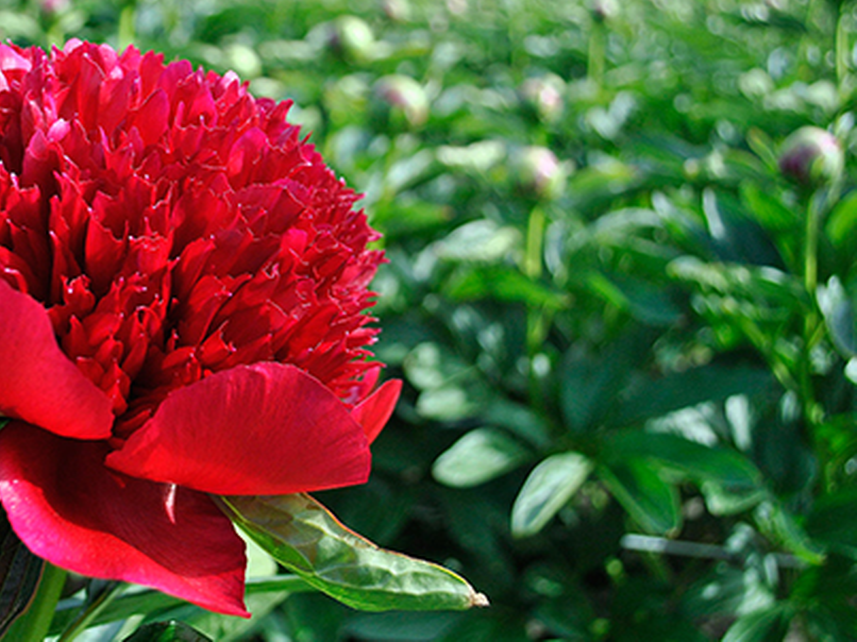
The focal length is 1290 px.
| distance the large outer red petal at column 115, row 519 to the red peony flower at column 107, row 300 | 4.7 centimetres. |
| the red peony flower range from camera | 27.8 centimetres. |
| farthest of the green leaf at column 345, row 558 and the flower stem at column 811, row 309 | The flower stem. |
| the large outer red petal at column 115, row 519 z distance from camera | 27.8 centimetres. |
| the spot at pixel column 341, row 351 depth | 30.2 centimetres. |
